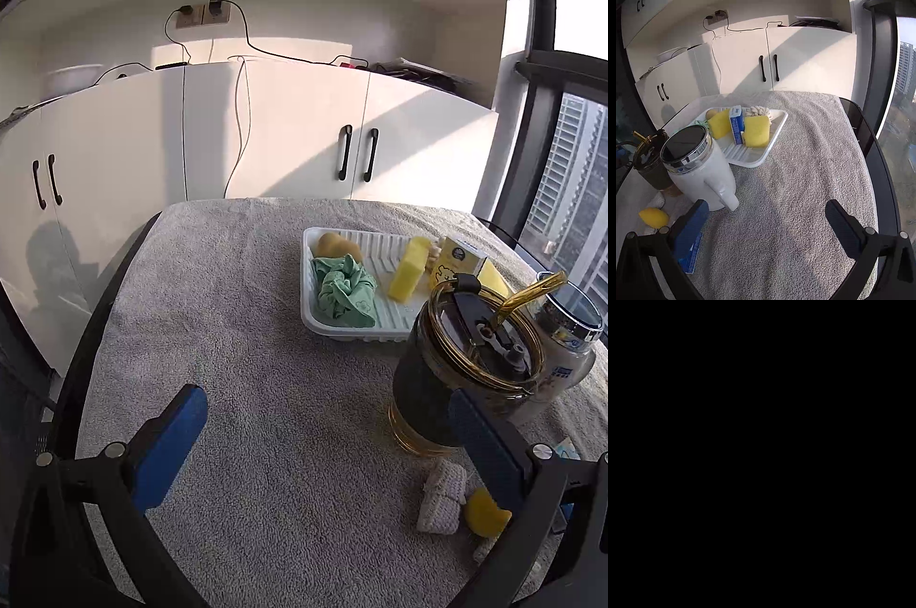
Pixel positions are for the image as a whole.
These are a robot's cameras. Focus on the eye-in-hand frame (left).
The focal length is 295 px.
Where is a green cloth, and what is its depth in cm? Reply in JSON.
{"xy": [345, 293], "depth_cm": 28.1}
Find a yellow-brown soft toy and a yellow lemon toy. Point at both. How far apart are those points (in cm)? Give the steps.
Yellow-brown soft toy: at (337, 245), depth ≈ 35.5 cm
Yellow lemon toy: at (486, 516), depth ≈ 12.9 cm
Offset across the image ≈ 22.5 cm
Depth offset = 35.5 - 12.9 = 22.6 cm
Straight-line distance = √(offset across the image² + depth offset²) = √(22.5² + 22.6²) = 31.9 cm
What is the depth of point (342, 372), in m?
0.252
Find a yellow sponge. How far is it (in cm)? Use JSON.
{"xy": [407, 276], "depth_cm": 31.0}
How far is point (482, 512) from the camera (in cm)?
13.3
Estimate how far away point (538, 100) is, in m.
0.482
